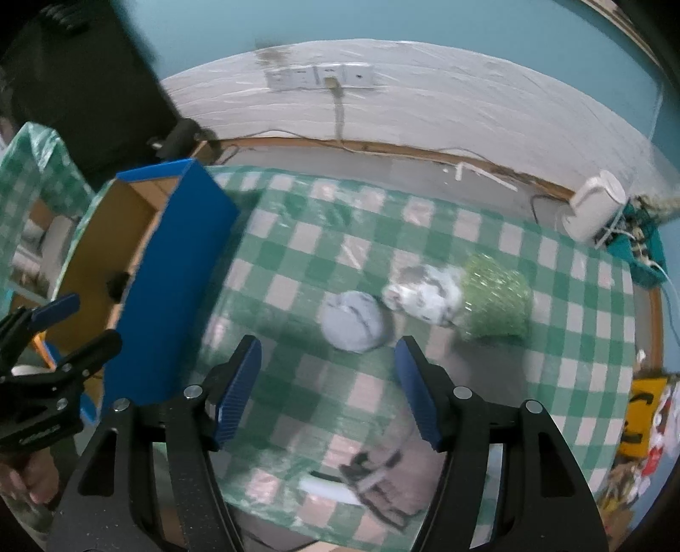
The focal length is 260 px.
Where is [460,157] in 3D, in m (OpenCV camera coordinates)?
(0.435, -0.391, 0.728)

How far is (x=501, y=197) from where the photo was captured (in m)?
0.689

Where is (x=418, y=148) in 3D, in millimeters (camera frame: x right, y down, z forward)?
(299, -422, 767)

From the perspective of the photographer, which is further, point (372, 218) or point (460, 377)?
point (372, 218)

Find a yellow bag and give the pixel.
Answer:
[642, 408]

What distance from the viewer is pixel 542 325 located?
226mm

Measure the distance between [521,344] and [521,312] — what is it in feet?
0.120

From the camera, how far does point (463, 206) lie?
27.1 centimetres

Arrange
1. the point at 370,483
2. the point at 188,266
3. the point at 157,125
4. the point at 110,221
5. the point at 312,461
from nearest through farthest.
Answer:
the point at 370,483, the point at 312,461, the point at 188,266, the point at 110,221, the point at 157,125

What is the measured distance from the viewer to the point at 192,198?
0.250m

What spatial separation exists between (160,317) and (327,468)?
0.229m

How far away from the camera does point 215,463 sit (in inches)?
8.34

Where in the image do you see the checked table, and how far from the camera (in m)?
(298, 238), 0.303 m

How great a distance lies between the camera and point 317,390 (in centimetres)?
24.6

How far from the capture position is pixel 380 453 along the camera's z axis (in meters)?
0.181

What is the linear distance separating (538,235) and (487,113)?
0.540 meters

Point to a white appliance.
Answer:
(595, 208)

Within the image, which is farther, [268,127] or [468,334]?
[268,127]

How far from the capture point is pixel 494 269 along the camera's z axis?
0.217 meters

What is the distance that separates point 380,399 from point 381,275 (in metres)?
0.131
